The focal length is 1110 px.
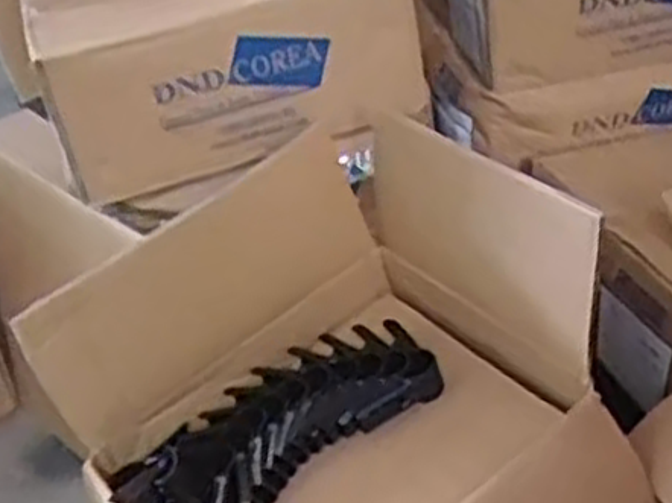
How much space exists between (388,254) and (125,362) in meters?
0.25

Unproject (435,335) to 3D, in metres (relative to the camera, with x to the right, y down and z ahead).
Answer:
(0.088, 0.074, 0.976)

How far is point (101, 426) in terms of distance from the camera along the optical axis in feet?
3.04

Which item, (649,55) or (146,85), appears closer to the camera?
(146,85)

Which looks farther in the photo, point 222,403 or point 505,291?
point 222,403

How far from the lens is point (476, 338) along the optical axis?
94.0 cm

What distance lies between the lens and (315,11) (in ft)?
3.09

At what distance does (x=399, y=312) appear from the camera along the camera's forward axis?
101.3 cm

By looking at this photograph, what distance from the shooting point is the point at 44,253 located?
107.2 cm

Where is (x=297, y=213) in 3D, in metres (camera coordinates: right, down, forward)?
(-0.034, -0.033, 0.979)

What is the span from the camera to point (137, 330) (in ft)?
3.04

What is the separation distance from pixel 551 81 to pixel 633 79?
84 millimetres

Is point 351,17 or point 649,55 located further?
point 649,55

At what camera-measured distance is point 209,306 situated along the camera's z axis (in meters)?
0.96

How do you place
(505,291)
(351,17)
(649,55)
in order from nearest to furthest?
(505,291)
(351,17)
(649,55)

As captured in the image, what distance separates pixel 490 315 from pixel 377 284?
148 millimetres

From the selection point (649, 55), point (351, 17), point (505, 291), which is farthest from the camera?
point (649, 55)

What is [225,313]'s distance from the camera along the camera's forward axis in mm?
970

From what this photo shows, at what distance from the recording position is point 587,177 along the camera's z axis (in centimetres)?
105.5

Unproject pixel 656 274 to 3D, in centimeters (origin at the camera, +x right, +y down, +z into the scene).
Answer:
(26.0, 1.9, 88.9)

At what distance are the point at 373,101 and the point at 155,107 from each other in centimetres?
18.7

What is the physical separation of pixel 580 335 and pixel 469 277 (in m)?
0.13

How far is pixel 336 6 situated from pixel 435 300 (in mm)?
270
